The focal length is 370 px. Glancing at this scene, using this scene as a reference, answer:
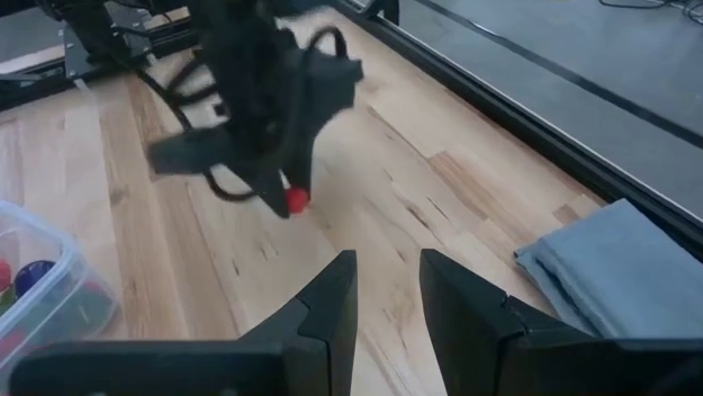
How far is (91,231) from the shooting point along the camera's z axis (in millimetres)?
363

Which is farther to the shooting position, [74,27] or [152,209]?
[74,27]

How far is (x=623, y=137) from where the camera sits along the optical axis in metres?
1.53

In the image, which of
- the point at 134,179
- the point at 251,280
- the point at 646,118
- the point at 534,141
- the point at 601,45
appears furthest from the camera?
the point at 601,45

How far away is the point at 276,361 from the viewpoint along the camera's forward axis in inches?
1.40

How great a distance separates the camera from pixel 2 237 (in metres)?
0.30

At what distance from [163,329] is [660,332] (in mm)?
351

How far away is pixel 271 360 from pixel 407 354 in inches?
9.61

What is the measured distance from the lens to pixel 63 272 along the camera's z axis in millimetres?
231

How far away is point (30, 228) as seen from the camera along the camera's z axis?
26.3cm

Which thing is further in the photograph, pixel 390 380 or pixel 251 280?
pixel 251 280

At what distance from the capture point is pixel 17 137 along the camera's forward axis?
48.5 cm

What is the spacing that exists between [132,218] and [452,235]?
313 mm

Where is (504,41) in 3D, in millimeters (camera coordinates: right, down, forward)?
(906, -929, 2144)

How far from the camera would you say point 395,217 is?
1.094ft

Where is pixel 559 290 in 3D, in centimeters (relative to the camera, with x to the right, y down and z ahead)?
(15.0, 6.7, 26.0)

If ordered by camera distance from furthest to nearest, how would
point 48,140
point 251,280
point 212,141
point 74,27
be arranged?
point 74,27 → point 48,140 → point 251,280 → point 212,141

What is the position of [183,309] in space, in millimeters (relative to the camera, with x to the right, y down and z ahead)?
(-136, 91, 296)

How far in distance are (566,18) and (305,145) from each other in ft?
8.50

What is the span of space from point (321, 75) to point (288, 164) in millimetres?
105

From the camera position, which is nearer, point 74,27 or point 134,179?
point 134,179

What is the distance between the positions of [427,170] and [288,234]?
0.495ft

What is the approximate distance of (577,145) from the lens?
13.59 inches
